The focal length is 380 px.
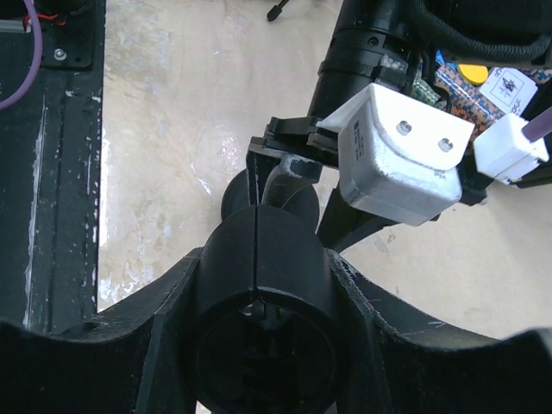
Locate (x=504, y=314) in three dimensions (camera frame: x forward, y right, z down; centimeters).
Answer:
(47.7, 29.1, 13.7)

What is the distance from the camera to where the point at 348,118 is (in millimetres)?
172

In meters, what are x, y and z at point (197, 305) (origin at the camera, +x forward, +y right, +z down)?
(0.096, -0.020, 0.026)

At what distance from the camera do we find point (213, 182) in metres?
0.450

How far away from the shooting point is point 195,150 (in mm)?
458

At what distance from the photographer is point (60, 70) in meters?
0.448

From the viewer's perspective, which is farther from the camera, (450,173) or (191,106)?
(191,106)

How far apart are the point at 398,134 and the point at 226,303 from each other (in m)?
0.091

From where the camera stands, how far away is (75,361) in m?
0.046

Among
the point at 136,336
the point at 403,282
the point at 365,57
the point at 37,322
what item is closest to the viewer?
the point at 136,336

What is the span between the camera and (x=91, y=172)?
16.54 inches

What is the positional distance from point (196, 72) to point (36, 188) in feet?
0.785

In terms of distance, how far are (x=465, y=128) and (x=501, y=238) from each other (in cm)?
43.1

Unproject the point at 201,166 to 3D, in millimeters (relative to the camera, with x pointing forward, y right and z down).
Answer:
(453, -91, -48)

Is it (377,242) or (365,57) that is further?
(377,242)

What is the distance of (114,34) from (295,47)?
0.244m

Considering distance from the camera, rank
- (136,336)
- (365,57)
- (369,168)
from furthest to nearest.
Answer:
(365,57)
(369,168)
(136,336)

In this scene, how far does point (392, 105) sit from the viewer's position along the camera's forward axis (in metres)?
0.147

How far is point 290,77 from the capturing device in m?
0.520

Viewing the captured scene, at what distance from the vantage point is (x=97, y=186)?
0.417m

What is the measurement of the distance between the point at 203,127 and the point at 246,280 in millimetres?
405

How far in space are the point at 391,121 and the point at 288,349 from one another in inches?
3.59

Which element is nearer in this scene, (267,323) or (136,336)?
(136,336)
